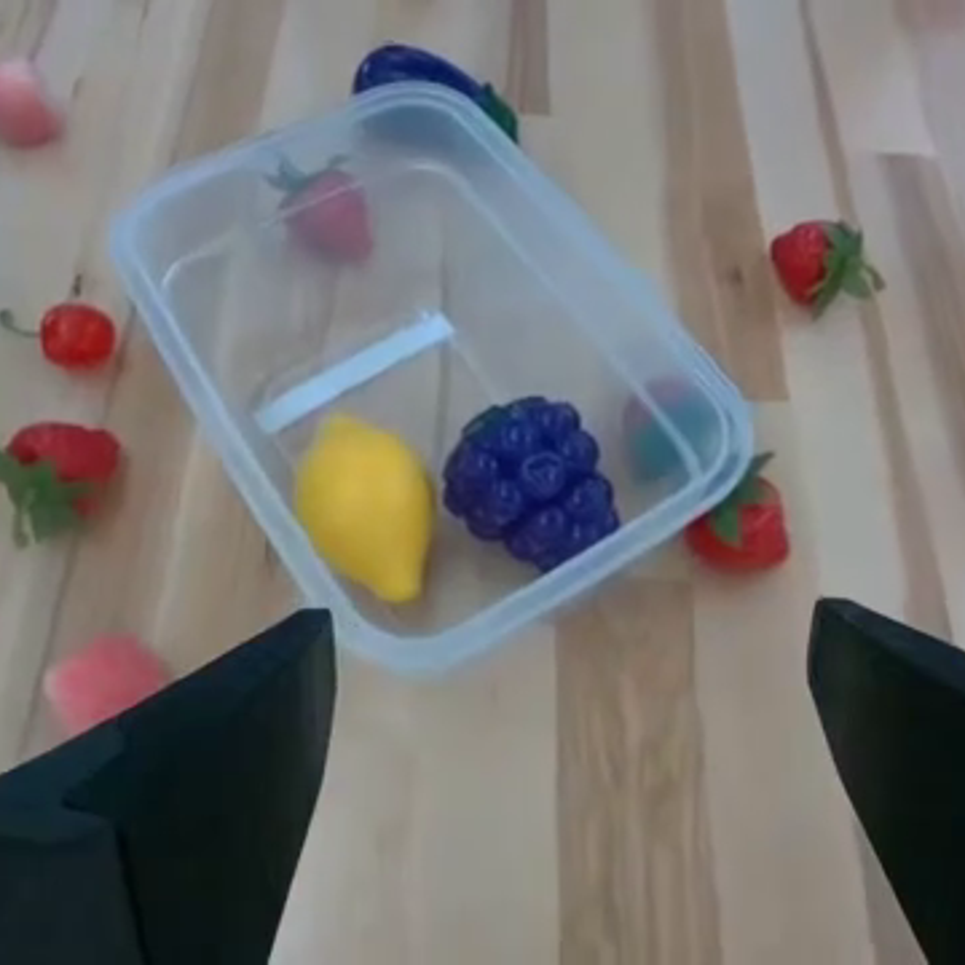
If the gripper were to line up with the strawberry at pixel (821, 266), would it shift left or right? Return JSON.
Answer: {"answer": "right"}
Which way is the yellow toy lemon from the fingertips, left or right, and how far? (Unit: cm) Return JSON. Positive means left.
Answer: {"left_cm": 4.9}
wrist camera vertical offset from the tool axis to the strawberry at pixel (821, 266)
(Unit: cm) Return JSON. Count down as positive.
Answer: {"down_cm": -2.4}
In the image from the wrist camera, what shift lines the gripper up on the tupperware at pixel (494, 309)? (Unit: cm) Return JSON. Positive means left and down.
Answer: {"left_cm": 0.9, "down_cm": -1.0}
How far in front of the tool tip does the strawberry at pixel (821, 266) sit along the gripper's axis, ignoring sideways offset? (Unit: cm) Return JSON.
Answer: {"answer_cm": 24.5}
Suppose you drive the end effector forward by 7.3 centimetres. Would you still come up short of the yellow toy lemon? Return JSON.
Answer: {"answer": true}
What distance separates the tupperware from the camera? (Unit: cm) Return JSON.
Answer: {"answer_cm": 31.3}
